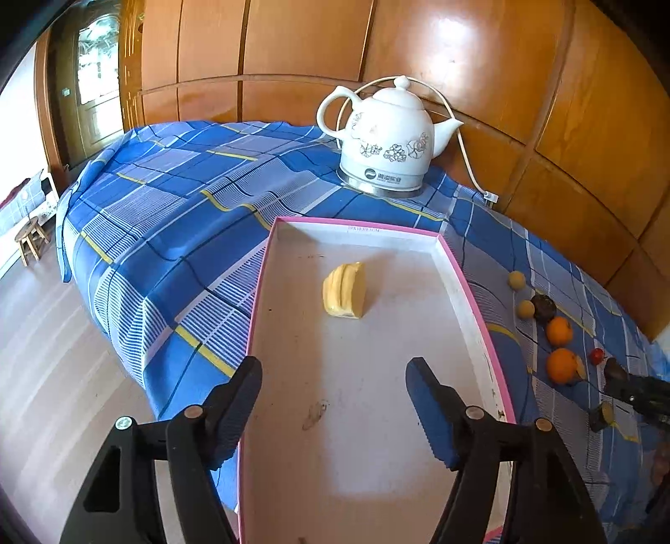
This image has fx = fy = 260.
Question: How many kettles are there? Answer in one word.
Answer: One

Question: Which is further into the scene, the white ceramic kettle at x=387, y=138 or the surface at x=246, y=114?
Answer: I think the surface at x=246, y=114.

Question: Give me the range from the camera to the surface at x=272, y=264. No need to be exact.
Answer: 23 centimetres from the camera.

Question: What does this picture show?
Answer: A robot gripper is held over a shallow white box with a small yellow object in it, on a blue checked cloth with a white kettle and some fruit-like items nearby.

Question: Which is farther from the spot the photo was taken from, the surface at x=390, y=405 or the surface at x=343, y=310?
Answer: That's the surface at x=343, y=310.

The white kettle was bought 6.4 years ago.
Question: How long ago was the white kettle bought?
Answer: 6.4 years ago

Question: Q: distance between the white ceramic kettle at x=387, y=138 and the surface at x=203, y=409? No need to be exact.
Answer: They're about 37 centimetres apart.

